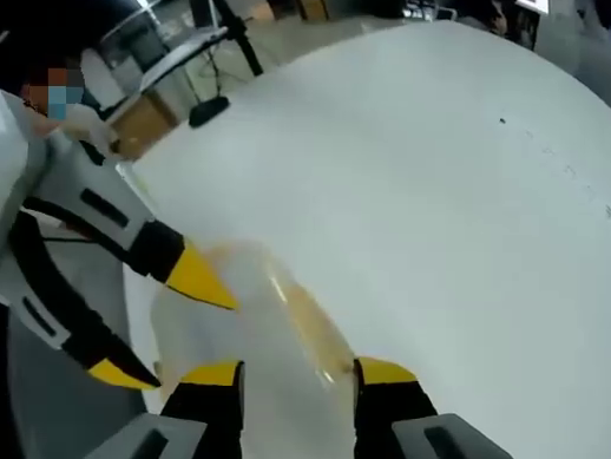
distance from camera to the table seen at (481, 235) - 19.1 centimeters
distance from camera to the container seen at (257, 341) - 20.1 centimeters
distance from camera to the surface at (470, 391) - 12.9 centimeters
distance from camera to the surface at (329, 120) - 33.8 centimeters
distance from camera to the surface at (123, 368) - 10.6 centimeters
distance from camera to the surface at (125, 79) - 249.2 centimeters
